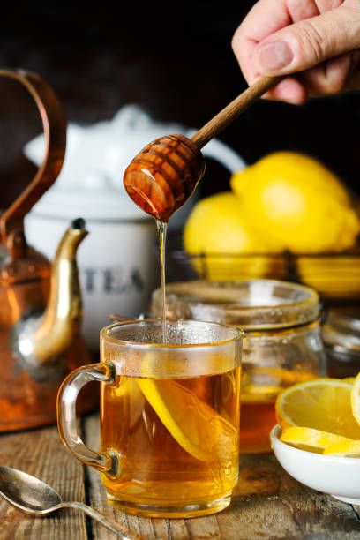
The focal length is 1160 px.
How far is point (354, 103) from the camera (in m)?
0.974
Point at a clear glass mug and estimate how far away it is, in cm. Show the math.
Pixel: (163, 416)
Endpoints: (158, 320), (165, 516)
Size in the image = √((165 - 158)² + (516 - 320)²) = 196 px
True size ≈ 9.4 cm
Depth = focal length × true size / size in the image = 1160 × 9.4 / 196 = 55.6 cm
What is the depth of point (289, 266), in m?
0.788
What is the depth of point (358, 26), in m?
0.634
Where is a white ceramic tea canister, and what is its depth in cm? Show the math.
Pixel: (108, 213)
Endpoints: (93, 350), (123, 107)
Size in the image = √((123 - 93)² + (350 - 107)²) = 245 px
True size ≈ 17.2 cm
Depth = focal length × true size / size in the image = 1160 × 17.2 / 245 = 81.4 cm
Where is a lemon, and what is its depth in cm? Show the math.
Pixel: (191, 420)
Endpoints: (137, 378), (234, 455)
Size in the image = √((234 - 137)² + (455 - 378)²) = 124 px
True size ≈ 5.9 cm
Depth = focal length × true size / size in the image = 1160 × 5.9 / 124 = 55.2 cm
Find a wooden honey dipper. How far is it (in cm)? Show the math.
Pixel: (180, 160)
Endpoints: (136, 202), (279, 77)
Size in the image = √((279 - 136)² + (202 - 77)²) = 190 px
True size ≈ 9.3 cm
Depth = focal length × true size / size in the image = 1160 × 9.3 / 190 = 56.8 cm
